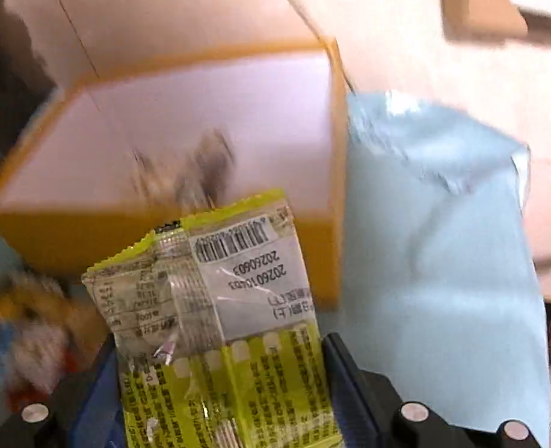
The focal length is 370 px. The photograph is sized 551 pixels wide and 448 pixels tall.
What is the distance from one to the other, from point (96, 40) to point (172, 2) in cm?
13.4

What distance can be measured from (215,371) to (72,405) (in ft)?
0.135

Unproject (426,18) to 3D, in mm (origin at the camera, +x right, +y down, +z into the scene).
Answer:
(172, -225, 339)

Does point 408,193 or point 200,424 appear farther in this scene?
point 408,193

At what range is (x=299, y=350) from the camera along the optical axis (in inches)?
3.99

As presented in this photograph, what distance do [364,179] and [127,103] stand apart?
299 mm

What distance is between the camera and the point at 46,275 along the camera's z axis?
34.6 cm

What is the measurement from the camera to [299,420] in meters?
0.097

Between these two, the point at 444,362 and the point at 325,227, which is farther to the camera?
the point at 444,362

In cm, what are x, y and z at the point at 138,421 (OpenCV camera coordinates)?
(-3.8, 5.7, 9.1)

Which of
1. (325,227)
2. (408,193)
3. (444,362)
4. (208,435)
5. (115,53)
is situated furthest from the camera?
(115,53)

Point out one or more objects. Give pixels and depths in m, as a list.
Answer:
- blue cloth (430,274): 0.286 m
- yellow-green packet (218,334): 0.098 m
- orange box (50,241): 0.271 m

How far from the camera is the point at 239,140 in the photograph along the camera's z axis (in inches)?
17.18

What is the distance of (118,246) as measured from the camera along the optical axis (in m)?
0.249

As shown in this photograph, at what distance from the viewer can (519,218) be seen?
0.312 metres

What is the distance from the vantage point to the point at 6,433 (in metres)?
0.052

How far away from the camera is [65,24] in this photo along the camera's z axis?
0.404 metres

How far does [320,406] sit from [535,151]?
508 millimetres
